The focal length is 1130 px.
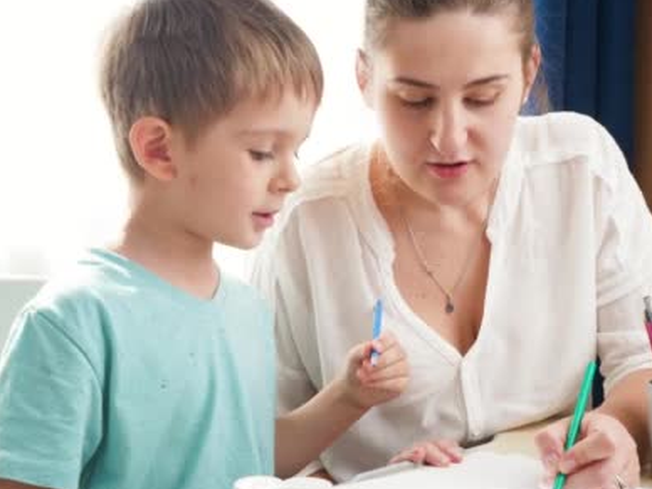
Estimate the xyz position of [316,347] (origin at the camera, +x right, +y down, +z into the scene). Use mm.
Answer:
(-12, 129, 1416)

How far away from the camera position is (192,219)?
1088 millimetres

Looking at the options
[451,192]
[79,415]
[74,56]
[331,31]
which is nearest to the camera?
[79,415]

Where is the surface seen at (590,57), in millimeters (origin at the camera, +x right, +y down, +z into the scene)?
(606, -427, 2594)

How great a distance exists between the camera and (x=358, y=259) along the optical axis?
4.58 feet

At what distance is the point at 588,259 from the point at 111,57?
2.14 ft

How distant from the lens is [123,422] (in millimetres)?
1019

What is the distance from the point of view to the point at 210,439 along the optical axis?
3.55 ft

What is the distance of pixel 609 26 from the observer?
260 centimetres

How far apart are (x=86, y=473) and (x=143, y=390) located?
0.32ft

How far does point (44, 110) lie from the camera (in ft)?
5.97

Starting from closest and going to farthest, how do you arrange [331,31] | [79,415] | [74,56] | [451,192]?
[79,415] < [451,192] < [74,56] < [331,31]

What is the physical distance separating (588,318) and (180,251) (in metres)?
0.56

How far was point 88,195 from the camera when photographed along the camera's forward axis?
1.89m

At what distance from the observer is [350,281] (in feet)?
4.59

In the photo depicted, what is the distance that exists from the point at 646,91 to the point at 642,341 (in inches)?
55.6

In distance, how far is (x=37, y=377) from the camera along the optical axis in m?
0.97

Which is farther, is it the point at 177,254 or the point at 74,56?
the point at 74,56

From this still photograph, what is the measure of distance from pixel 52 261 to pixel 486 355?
0.81 m

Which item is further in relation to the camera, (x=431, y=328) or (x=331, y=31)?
(x=331, y=31)

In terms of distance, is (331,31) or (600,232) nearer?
(600,232)

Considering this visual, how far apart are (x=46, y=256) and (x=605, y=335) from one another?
0.92 meters

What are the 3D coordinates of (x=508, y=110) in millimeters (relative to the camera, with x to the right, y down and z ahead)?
(209, -154, 1300)
